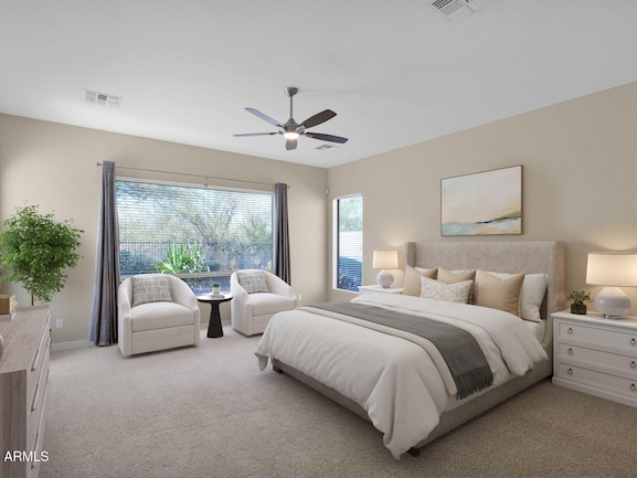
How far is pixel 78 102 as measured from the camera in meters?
3.99

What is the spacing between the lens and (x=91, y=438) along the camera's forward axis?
257 cm

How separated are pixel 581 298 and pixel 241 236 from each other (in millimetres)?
4894

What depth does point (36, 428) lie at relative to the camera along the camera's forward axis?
1.96 m

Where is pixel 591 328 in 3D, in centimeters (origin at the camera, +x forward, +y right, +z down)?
(324, 245, 80)

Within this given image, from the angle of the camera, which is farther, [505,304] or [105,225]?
[105,225]

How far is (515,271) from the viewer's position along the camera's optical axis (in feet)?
13.4

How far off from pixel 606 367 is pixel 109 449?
3.97 meters

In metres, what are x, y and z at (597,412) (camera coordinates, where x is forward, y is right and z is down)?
(2.90, 2.24, 1.39)

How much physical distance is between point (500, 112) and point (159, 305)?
15.7 ft

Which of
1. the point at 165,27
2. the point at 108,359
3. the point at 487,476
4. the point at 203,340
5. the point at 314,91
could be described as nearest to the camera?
the point at 487,476

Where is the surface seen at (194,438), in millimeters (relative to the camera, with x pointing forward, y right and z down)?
(2558, -866, 1399)

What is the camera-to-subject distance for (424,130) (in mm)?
4872

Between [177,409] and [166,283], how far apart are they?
2.47m

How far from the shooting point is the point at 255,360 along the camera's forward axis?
13.9ft

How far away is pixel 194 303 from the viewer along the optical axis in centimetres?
478

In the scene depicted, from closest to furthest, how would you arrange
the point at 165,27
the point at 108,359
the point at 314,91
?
the point at 165,27 < the point at 314,91 < the point at 108,359

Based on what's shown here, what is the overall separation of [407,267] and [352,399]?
2685 mm

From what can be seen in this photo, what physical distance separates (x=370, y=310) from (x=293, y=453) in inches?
60.4

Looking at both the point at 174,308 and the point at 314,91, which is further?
the point at 174,308

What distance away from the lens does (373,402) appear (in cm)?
233

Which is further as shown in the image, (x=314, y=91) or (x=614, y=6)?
(x=314, y=91)

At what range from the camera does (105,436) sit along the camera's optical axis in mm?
2596
